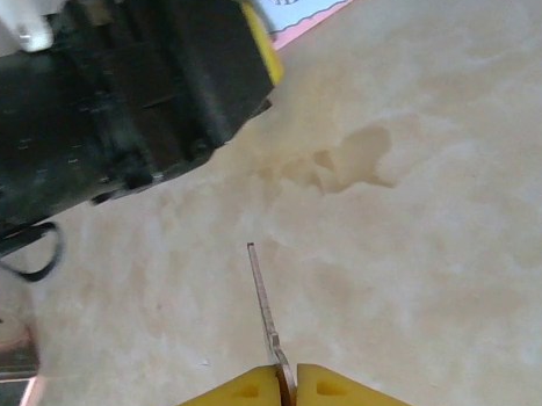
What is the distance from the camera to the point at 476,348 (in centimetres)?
14.0

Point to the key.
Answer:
(267, 313)

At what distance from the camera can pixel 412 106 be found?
0.573ft

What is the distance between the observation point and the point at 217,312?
9.28 inches

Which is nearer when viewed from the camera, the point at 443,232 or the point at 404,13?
the point at 443,232

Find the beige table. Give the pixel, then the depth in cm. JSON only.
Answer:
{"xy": [512, 226], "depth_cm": 14.0}

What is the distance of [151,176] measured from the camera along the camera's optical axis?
153 mm

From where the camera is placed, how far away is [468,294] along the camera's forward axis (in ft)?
0.476

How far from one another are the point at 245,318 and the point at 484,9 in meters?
0.163

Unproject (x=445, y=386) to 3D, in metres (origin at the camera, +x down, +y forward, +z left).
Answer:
(0.060, 0.145, -0.057)

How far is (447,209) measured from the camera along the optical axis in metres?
0.156

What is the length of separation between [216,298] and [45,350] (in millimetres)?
245

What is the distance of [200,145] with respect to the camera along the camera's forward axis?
0.541ft

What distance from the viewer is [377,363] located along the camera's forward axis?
0.537ft

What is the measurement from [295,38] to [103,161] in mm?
125

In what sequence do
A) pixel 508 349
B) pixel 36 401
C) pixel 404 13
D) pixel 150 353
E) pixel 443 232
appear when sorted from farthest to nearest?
pixel 36 401 → pixel 150 353 → pixel 404 13 → pixel 443 232 → pixel 508 349

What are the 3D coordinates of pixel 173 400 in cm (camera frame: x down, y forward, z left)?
(10.9, 24.9, 5.4)

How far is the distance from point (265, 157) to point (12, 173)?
0.400ft

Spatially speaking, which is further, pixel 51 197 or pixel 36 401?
pixel 36 401
